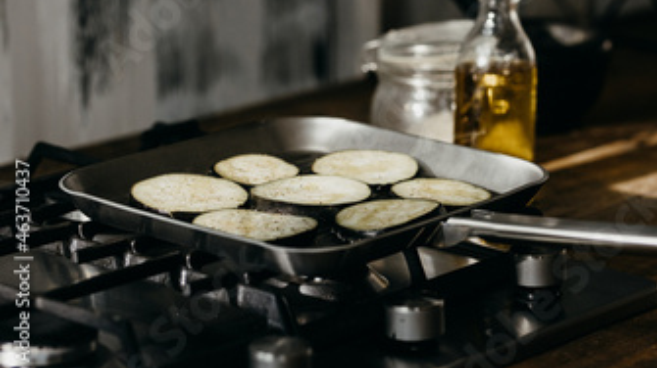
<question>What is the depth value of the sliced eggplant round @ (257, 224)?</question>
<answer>The depth is 1.32 m.</answer>
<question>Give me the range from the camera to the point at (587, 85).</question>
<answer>Estimated at 1.68 m.</answer>
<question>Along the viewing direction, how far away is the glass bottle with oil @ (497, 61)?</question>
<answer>It's roughly 1.54 m from the lens.</answer>
